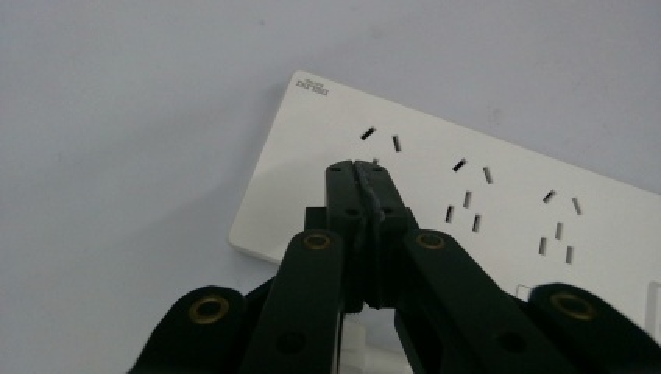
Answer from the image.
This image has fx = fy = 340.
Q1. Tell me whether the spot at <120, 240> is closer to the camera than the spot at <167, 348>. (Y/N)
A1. N

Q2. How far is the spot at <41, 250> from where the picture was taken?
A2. Maybe 6.0 in.

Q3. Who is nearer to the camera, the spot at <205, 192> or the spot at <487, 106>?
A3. The spot at <205, 192> is closer.

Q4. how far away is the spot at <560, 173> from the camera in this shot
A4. Depth: 6.2 in.

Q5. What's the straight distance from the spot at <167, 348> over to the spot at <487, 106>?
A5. About 7.6 in, straight-line.

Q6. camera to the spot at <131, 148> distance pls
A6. Roughly 6.6 in from the viewpoint.

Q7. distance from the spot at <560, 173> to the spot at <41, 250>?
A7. I get 9.5 in.

